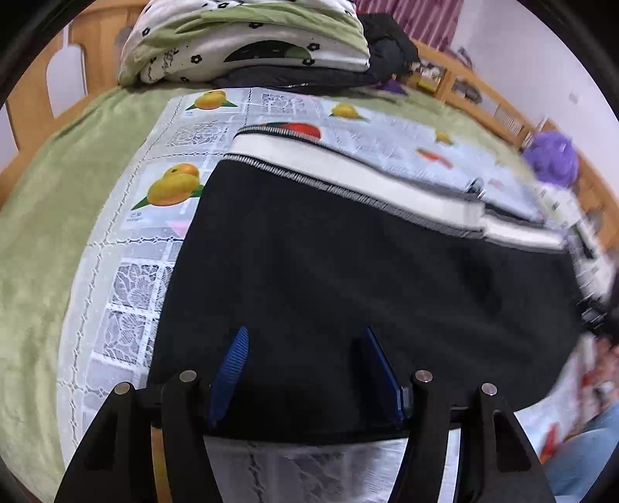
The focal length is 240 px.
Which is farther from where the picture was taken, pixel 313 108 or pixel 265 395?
pixel 313 108

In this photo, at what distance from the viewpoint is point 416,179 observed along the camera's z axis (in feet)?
0.937

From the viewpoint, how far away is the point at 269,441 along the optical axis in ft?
0.330

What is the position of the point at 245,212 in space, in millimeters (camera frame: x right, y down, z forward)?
(-43, -41, 166)

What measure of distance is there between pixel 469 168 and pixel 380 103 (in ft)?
0.934

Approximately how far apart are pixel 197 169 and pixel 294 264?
0.523 ft

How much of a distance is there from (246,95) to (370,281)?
396mm

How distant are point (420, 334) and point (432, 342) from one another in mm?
11

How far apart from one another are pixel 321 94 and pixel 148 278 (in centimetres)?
50.3

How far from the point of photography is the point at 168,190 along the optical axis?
7.66 inches

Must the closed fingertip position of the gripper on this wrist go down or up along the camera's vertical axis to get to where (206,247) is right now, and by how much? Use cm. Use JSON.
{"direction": "up", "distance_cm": 4.9}

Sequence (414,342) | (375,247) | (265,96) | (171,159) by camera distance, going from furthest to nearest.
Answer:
(265,96), (171,159), (375,247), (414,342)

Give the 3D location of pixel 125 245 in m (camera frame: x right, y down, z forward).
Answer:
(-0.149, -0.019, 0.155)

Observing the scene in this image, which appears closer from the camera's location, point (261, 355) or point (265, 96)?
point (261, 355)

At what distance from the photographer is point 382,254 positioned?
0.172m

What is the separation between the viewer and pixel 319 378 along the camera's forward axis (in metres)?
0.119

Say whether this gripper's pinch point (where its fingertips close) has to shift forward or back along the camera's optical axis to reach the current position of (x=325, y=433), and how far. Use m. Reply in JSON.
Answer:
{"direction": "back", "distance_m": 0.028}

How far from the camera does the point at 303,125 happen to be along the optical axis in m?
0.294

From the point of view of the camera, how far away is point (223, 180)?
176mm

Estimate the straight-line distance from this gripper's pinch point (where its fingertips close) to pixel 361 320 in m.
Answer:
0.036

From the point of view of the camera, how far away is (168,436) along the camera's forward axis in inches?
1.71

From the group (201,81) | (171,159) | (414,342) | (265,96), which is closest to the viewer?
(414,342)

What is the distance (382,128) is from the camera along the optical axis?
37.0 centimetres

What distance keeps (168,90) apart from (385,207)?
1.763 feet

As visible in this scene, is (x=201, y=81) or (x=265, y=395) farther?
(x=201, y=81)

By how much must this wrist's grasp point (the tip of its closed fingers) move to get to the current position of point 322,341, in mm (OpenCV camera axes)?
(10, 6, 0)

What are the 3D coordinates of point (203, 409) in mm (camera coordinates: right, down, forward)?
(-32, 44, 60)
